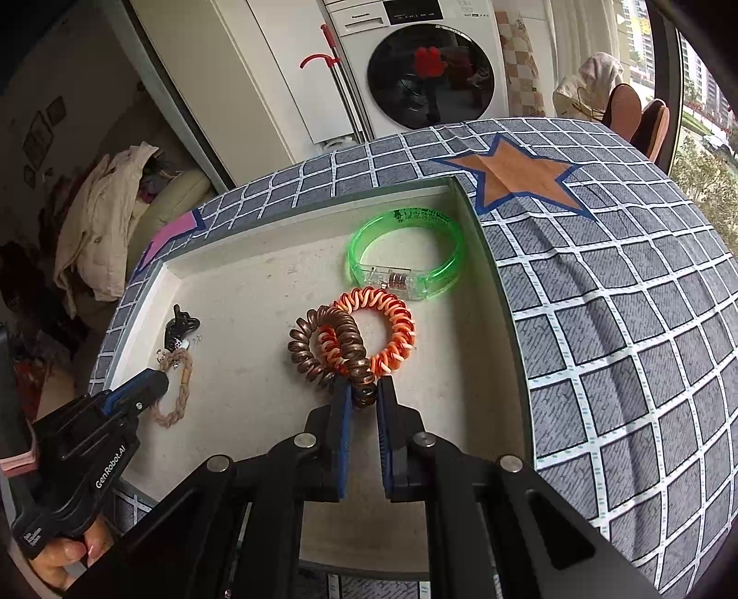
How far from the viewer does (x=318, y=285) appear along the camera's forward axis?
0.627 ft

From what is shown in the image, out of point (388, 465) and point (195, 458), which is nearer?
point (388, 465)

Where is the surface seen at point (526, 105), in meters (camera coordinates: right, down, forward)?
(0.712, -0.902, 0.810)

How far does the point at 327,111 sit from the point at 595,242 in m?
1.183

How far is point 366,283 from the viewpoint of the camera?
0.171m

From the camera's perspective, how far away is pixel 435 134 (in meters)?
0.284

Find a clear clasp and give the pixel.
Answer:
(395, 281)

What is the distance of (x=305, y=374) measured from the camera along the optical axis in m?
0.155

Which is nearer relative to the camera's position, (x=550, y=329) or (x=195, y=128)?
(x=550, y=329)

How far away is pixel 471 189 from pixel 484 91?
1.038m

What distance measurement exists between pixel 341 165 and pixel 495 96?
3.383 ft

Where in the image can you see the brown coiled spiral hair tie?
(329,350)

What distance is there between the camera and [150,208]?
740 millimetres

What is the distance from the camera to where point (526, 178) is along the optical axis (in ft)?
0.656

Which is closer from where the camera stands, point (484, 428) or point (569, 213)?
point (484, 428)

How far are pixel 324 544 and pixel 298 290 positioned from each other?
0.159 metres

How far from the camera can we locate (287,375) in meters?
0.158

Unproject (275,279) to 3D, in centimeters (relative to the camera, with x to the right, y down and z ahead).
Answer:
(-6.5, -2.7, 20.8)

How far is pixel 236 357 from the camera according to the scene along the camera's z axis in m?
0.177
